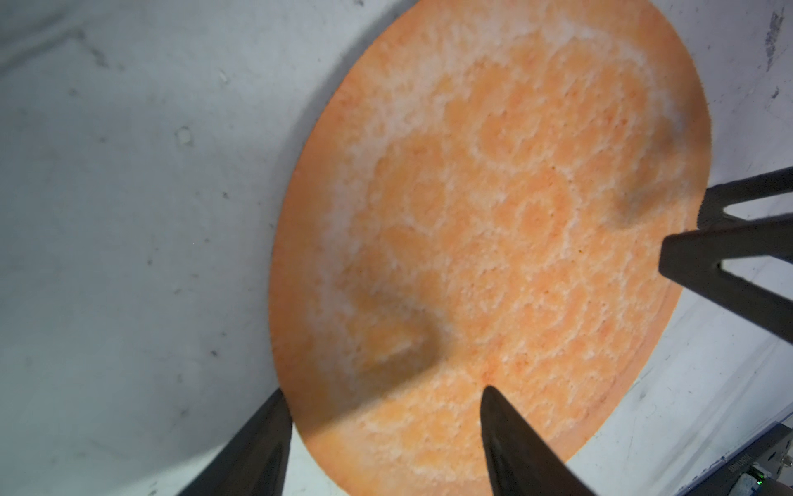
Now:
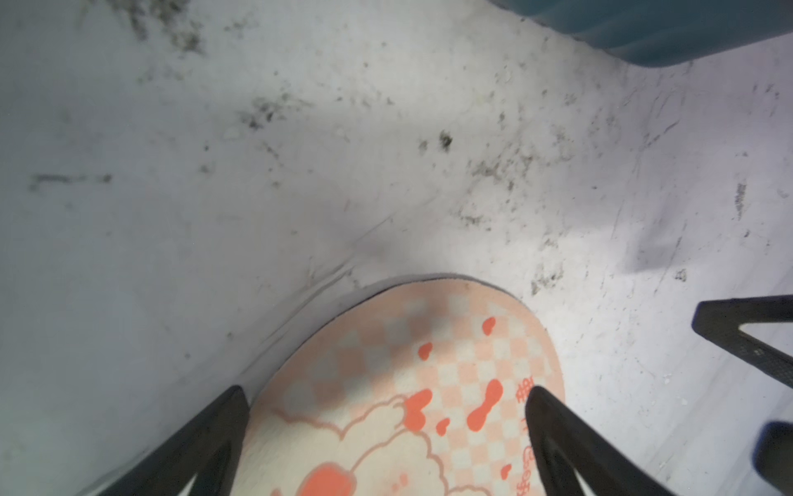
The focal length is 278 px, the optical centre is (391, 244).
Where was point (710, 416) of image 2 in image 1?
[702, 329]
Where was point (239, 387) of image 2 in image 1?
moved
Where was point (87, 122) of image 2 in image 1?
out of view
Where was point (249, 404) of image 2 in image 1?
moved
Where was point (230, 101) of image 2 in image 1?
out of view
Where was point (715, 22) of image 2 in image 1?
out of view
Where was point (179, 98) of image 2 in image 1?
out of view
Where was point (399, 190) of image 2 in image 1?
out of view
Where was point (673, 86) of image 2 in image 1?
out of view
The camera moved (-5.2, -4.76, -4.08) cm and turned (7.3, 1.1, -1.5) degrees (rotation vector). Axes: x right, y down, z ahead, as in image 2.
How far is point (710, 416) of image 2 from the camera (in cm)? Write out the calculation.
Same point in image 1: (702, 329)
Lens distortion: small, but non-square pixels can throw off triangulation
Depth by eye ≈ 22.8 cm
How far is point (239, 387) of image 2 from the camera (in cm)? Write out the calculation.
Same point in image 1: it moved, so can't triangulate
Depth by eye ≈ 9.1 cm
